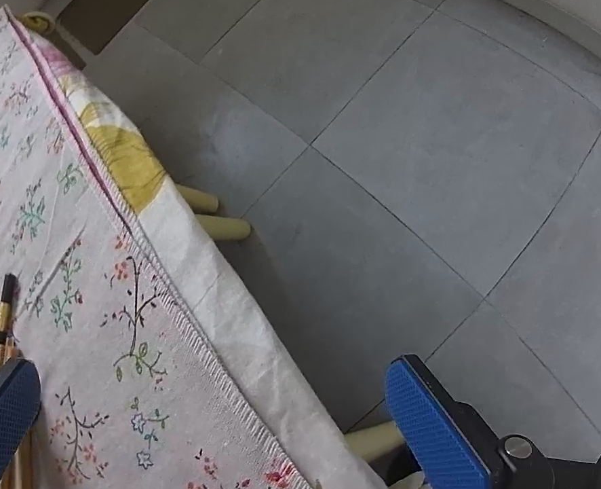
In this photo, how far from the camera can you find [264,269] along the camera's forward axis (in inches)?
20.55

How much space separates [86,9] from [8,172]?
2.993ft

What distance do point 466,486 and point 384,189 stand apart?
1.451 feet

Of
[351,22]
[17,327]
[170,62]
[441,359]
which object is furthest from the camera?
[170,62]

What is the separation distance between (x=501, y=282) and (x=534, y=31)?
1.146ft

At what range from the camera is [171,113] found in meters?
0.650

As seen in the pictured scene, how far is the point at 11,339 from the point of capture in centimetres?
21.8

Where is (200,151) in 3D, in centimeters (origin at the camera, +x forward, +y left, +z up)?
(60.6, 14.8, 14.0)

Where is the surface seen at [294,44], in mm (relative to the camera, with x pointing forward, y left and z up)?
(597, -2, 308)

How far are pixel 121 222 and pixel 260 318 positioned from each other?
8.9 centimetres

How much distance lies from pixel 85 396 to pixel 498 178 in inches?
18.05

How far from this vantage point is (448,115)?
48.5 cm

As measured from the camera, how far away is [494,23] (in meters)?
0.488

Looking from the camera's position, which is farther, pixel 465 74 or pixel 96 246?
pixel 465 74

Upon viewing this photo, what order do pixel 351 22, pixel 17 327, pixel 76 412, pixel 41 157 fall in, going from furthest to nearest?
pixel 351 22, pixel 41 157, pixel 17 327, pixel 76 412

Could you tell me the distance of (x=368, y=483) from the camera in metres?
0.132

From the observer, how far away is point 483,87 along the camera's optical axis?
47.7 centimetres

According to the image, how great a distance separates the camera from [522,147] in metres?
0.444

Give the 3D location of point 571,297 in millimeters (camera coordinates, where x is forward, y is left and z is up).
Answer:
(388, -303, -56)

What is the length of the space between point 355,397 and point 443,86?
0.394 metres

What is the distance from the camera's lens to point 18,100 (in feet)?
0.973

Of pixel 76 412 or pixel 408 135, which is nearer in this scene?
pixel 76 412
